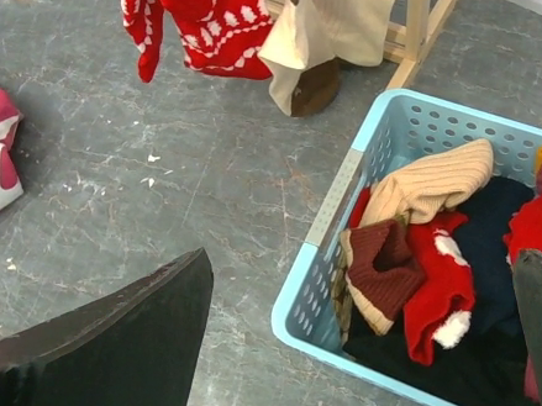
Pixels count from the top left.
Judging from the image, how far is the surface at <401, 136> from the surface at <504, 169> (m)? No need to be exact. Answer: 0.09 meters
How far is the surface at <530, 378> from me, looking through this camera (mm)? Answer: 309 millimeters
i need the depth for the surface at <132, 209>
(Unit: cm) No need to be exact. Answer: 49 centimeters
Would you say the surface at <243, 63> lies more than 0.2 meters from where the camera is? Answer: yes
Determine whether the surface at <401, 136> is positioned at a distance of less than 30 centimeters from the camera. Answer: no
